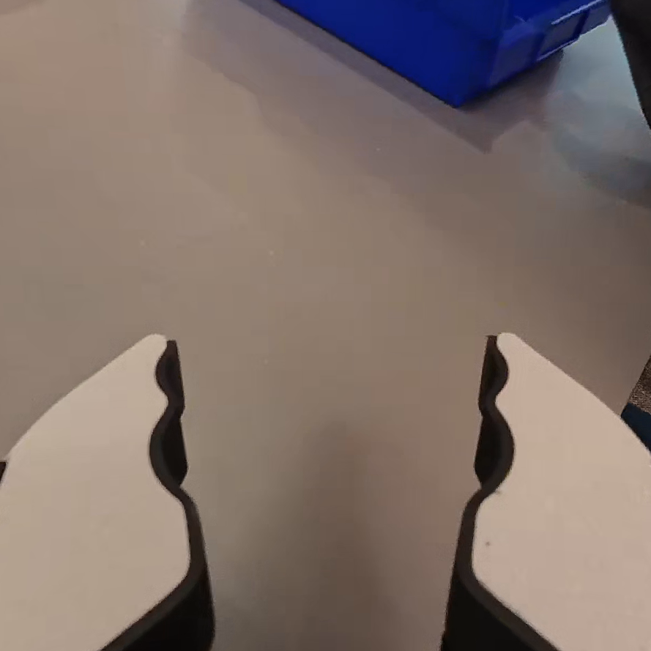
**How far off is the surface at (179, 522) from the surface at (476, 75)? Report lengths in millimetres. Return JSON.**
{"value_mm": 394}

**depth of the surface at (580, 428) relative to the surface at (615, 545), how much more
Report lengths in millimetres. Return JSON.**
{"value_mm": 21}

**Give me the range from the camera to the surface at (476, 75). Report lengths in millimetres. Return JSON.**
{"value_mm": 402}

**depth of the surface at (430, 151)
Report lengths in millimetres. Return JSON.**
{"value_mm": 388}

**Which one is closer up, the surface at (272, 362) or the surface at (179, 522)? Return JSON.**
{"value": "surface at (179, 522)"}

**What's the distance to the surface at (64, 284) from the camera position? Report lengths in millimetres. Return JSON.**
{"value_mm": 263}

